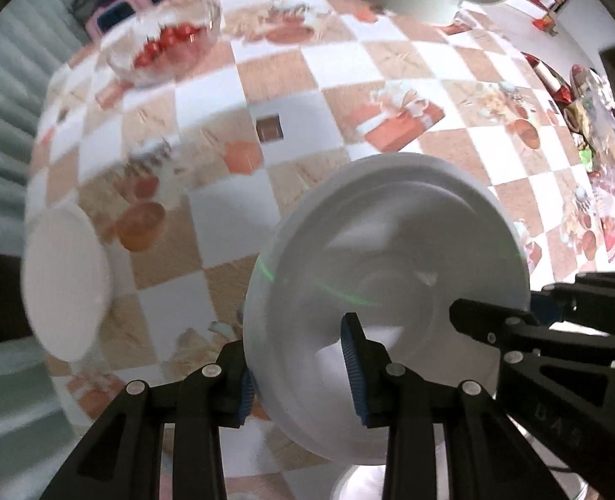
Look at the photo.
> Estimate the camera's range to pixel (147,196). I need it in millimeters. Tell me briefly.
Roughly 192 millimetres from the viewpoint.
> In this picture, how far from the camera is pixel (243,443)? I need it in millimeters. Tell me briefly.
Roughly 171 millimetres from the viewpoint.
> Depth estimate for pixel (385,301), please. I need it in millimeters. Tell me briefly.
Around 143 millimetres.
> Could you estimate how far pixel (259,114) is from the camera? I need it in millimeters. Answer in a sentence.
It's roughly 200 millimetres from the lens.
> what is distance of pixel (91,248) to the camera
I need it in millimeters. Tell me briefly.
186 millimetres or so.
